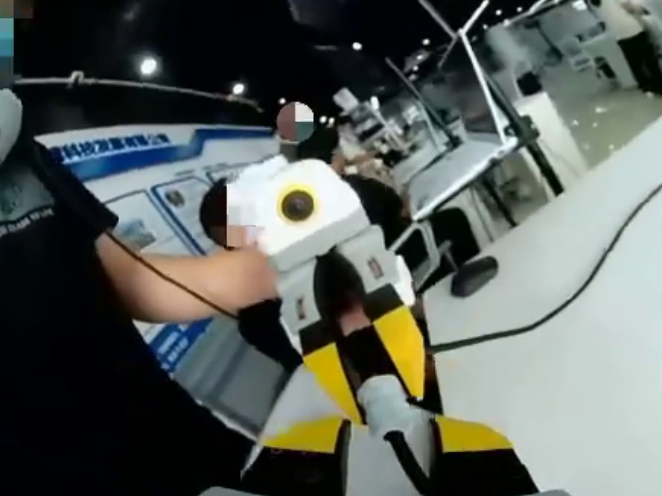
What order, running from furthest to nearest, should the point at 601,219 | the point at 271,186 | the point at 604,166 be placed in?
the point at 604,166 > the point at 601,219 > the point at 271,186

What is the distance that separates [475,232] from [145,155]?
2.13m

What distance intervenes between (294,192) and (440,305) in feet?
1.44

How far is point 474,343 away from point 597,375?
0.20 meters

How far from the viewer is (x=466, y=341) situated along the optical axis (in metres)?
0.42

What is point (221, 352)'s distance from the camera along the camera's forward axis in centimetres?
157.9

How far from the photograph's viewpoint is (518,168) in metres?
1.84

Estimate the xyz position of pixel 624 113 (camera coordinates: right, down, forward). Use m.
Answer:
(2.708, -1.374, 1.896)

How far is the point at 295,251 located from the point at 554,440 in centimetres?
27.7

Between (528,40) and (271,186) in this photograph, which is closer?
(271,186)

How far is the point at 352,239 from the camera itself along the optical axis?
0.22 meters

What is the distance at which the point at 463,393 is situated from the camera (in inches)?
13.42

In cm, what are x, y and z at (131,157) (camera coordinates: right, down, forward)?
(-131.4, -59.3, 175.0)

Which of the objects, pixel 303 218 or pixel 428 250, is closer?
pixel 303 218

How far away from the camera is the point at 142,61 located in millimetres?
2029

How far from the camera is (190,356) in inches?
56.04

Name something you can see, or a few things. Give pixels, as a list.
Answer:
- short black cable (410,466)
- gland (385,411)

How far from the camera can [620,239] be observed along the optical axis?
0.31 m
